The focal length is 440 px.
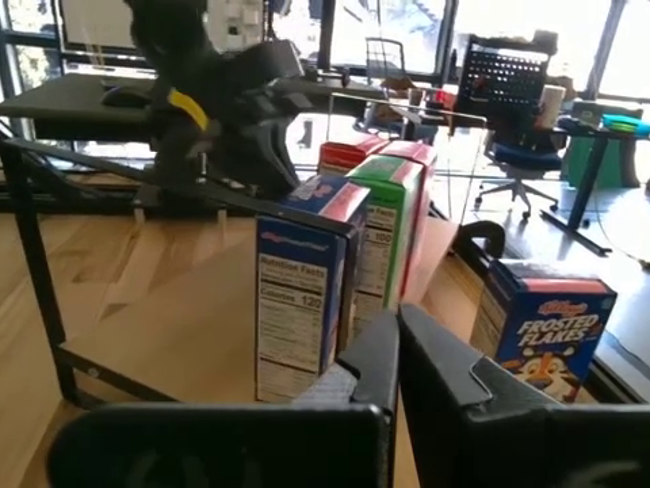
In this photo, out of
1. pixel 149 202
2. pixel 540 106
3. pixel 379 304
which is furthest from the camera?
pixel 540 106

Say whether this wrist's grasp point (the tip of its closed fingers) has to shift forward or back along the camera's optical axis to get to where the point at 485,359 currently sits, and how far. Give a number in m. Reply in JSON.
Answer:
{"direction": "back", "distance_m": 0.037}

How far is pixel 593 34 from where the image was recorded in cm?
350.0

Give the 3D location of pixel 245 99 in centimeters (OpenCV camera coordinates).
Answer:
(-6.8, -12.6, 38.8)

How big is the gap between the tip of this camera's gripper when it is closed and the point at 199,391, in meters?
0.203

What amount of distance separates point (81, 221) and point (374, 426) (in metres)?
0.637

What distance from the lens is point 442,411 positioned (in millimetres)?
67

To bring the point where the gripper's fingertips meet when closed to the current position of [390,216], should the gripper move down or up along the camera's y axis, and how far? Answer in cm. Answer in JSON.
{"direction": "up", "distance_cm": 3.7}

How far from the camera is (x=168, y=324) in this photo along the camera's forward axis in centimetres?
33.2

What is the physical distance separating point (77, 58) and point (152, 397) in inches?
127.03

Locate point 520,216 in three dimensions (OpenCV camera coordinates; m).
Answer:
(1.520, -0.216, 3.304)

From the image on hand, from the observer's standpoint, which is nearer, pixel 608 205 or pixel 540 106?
pixel 540 106

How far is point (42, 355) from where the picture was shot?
1.177 ft

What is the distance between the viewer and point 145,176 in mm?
212

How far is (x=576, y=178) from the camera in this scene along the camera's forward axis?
11.282ft

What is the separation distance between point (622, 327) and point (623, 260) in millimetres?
902

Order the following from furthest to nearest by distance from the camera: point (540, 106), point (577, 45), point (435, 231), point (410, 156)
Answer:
point (577, 45) → point (540, 106) → point (435, 231) → point (410, 156)

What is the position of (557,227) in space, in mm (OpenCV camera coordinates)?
(1735, -127, 3155)

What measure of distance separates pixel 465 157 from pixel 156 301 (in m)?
3.357

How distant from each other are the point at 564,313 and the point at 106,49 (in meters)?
3.089

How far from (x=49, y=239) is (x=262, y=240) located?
432 mm

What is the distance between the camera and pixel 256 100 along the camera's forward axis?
0.399 m

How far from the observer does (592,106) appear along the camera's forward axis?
8.475 feet

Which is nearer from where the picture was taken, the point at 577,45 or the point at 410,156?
the point at 410,156

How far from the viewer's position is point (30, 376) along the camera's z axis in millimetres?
337

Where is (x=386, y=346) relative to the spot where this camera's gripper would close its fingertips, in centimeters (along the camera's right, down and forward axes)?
(-0.8, 0.0, -3.0)

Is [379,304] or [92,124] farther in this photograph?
[92,124]
